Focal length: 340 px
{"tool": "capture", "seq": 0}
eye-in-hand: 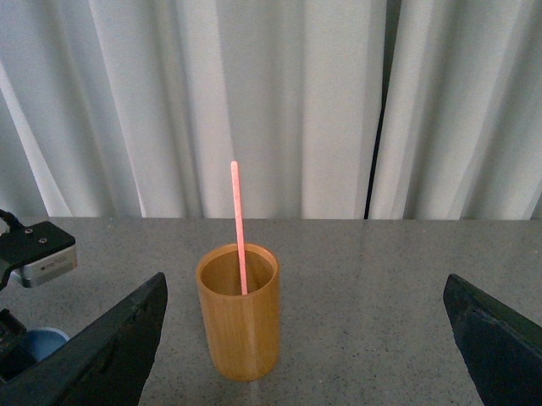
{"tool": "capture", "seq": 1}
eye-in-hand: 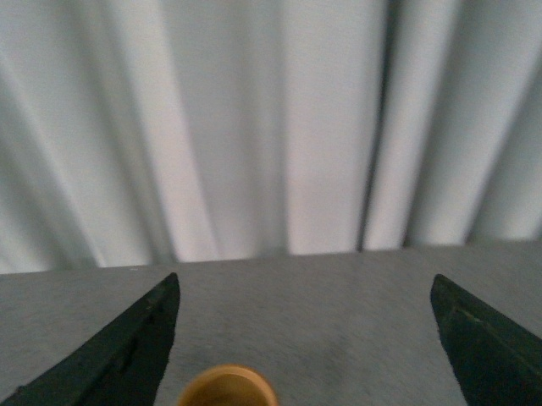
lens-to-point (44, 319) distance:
18.8 inches
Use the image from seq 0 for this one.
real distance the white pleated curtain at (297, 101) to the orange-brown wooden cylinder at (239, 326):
15.5 inches
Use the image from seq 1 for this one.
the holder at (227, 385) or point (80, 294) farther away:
point (80, 294)
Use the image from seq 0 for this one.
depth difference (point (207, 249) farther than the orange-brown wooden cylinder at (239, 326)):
10.2 inches
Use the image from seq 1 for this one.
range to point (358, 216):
21.3 inches
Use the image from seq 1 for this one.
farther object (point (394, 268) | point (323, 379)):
point (394, 268)
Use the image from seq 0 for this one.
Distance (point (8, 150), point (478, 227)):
35.0 inches
